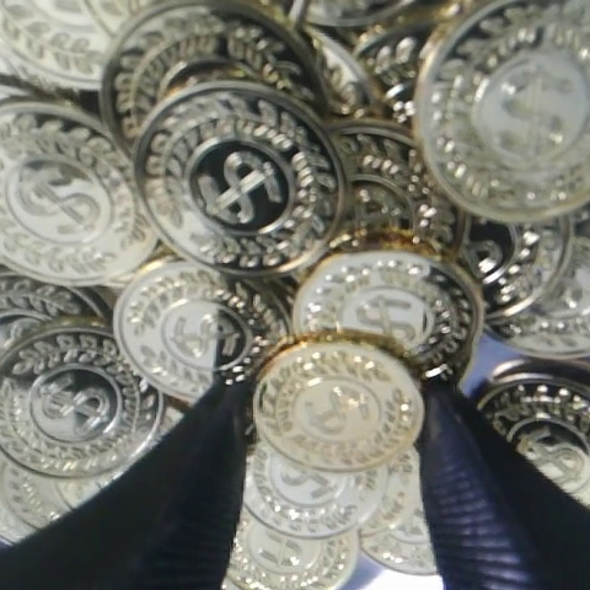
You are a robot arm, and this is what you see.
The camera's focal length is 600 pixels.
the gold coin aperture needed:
3.2 cm.
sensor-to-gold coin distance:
11.5 cm.
